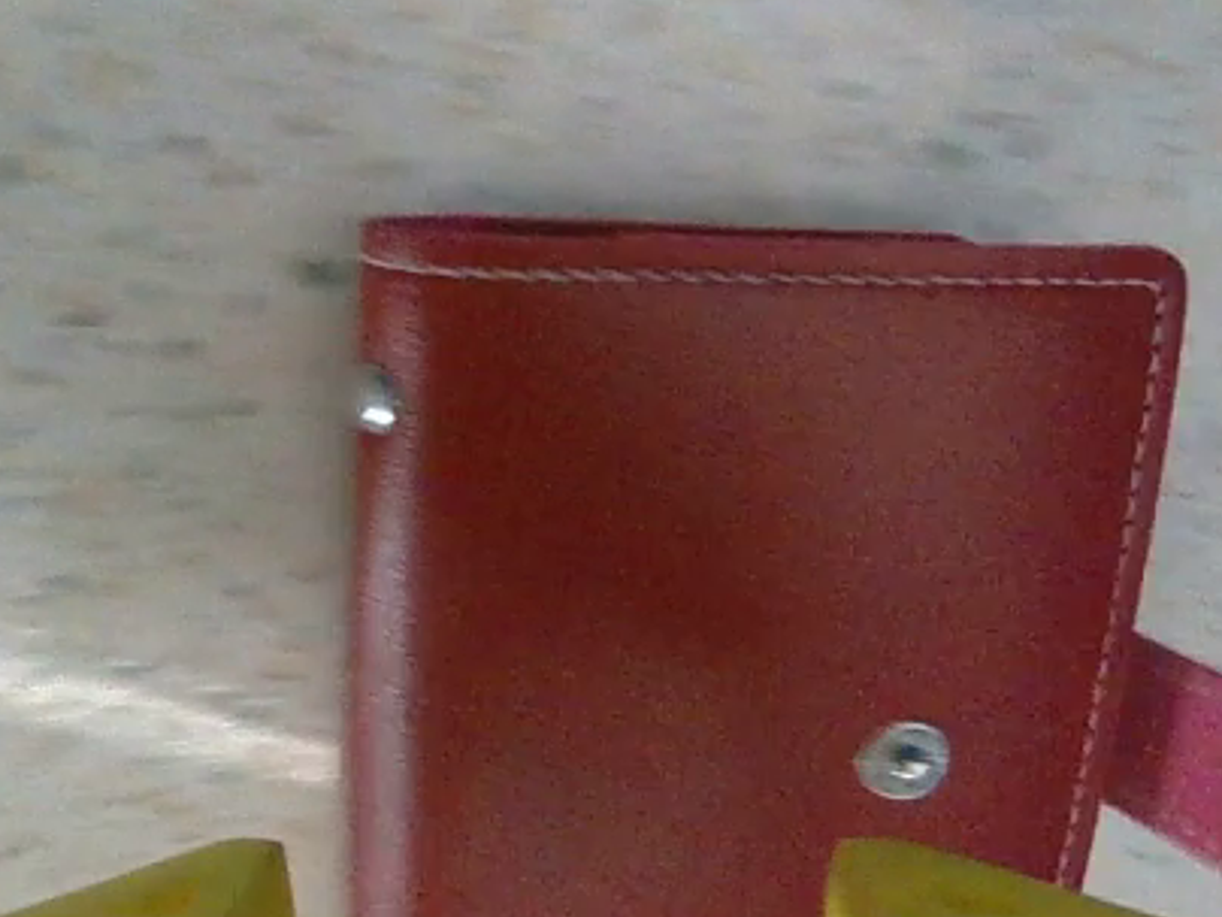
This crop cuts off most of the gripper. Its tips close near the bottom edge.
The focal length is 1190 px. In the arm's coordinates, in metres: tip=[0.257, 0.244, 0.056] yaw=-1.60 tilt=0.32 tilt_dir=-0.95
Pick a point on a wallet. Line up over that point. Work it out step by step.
Wallet: pixel (751, 691)
Where the gripper would land: (494, 749)
Gap right in the image ≈ 0.025 m
Gap up in the image ≈ 0.005 m
Image right, in the arm's axes = (cos(yaw), sin(yaw)) = (cos(-1.60), sin(-1.60)) = (-0.029, -1.000)
Image up, in the arm's axes = (-sin(yaw), cos(yaw)) = (1.000, -0.029)
Move = gap right · image right + gap up · image up = 0.025 · (-0.029, -1.000) + 0.005 · (1.000, -0.029) = (0.004, -0.025) m
New position = tip + move = (0.257, 0.244) + (0.004, -0.025) = (0.261, 0.219) m
Length of the move = √(0.004² + (-0.025)²) = 0.025 m
Lined up already (within 0.02 m)? 0.025 ≥ 0.02, so no
